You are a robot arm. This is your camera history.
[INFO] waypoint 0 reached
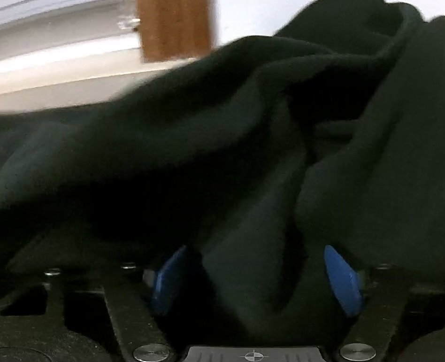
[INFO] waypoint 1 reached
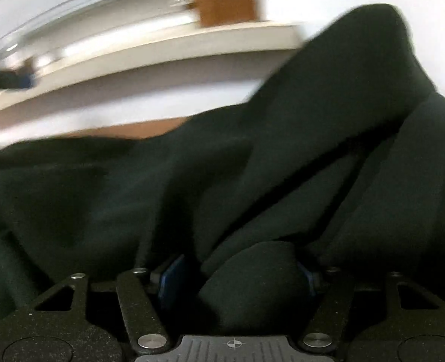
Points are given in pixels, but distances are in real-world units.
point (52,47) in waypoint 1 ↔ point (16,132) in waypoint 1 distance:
17.1cm
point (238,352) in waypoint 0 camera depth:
6.0cm
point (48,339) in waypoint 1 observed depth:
5.0cm
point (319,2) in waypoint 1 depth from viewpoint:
25.5cm
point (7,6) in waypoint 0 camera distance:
38.2cm
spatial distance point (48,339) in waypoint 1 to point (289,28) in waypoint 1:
30.8cm
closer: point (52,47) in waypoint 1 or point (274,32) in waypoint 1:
point (274,32) in waypoint 1
